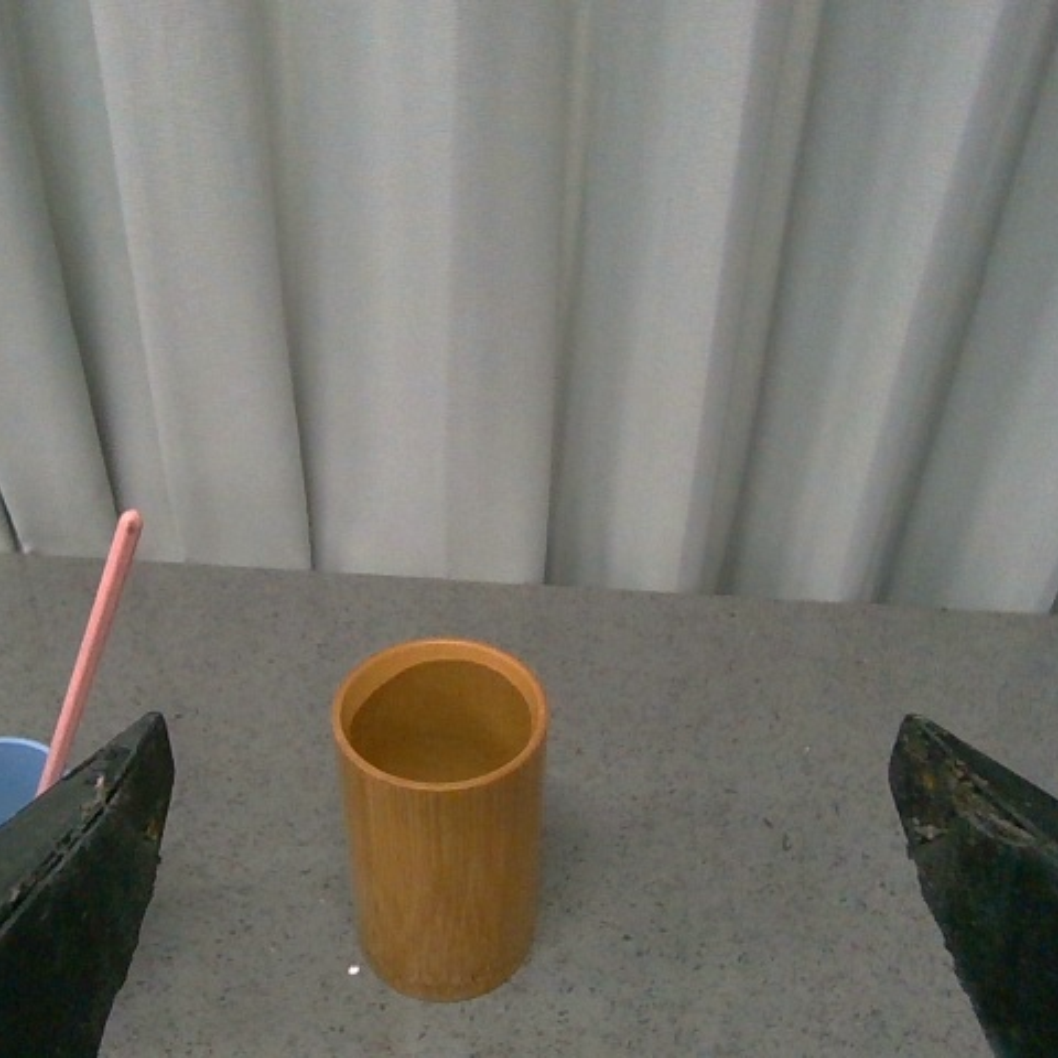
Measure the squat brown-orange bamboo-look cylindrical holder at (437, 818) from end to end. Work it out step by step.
Actual size: about 15.2 cm
Opposite edges: (439, 640), (439, 1001)
Size in the image = 1001 - 640 = 361 px
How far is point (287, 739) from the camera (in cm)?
49.6
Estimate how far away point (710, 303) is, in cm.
51.4
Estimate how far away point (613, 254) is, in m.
0.53
